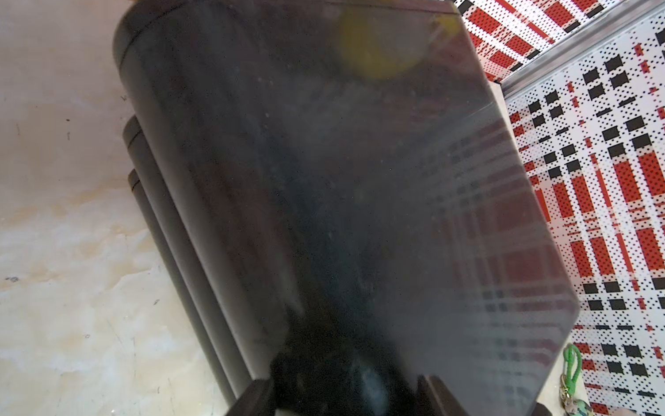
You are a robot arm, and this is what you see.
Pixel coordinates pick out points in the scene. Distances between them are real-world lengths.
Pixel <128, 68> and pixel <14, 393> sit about 8 inches from each other.
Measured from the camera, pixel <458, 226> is 5 inches away.
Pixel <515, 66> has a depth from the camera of 24 inches.
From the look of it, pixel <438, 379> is 3 inches from the camera.
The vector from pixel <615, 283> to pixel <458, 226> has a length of 25 inches.
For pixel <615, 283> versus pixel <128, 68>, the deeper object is pixel <615, 283>.
